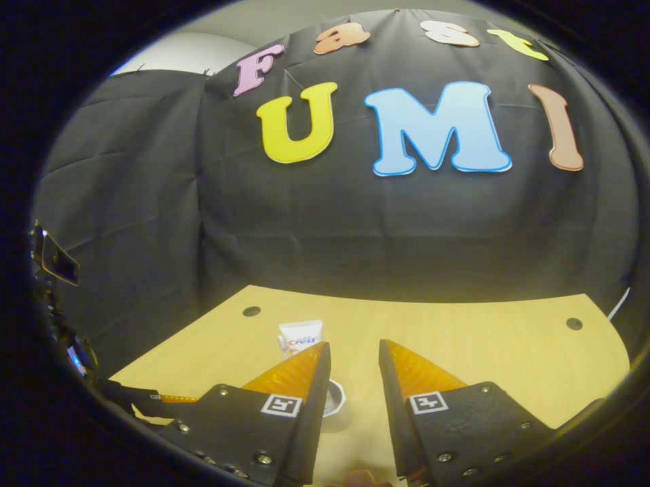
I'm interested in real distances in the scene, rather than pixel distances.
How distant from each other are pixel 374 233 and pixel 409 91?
0.484 m

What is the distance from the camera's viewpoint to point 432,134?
43.8 cm

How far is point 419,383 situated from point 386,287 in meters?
0.534

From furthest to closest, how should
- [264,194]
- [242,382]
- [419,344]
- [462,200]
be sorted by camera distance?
[264,194], [462,200], [419,344], [242,382]

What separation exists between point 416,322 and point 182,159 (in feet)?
3.569

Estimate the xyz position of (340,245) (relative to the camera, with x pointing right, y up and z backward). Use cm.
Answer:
(4.6, -0.6, -63.3)

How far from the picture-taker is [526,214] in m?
0.352

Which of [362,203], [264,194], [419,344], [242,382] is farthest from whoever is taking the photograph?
[264,194]

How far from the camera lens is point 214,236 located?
843 mm

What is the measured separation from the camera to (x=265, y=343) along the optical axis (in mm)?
422

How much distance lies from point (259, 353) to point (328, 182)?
20.94 inches

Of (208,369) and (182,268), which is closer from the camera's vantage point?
(208,369)

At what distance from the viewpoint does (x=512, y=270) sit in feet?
1.303

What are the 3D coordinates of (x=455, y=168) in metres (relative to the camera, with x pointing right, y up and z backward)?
(0.309, 0.212, -0.431)

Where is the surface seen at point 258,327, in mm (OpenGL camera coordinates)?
(-168, -231, -482)

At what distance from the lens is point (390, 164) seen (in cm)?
51.9

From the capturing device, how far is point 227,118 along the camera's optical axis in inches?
27.71

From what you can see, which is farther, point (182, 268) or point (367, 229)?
point (182, 268)

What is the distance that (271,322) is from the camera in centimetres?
50.2

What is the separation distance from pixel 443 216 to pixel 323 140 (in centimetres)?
42.5

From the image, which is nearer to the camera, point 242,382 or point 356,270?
point 242,382

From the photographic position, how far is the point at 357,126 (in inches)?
21.05

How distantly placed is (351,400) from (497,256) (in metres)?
0.490
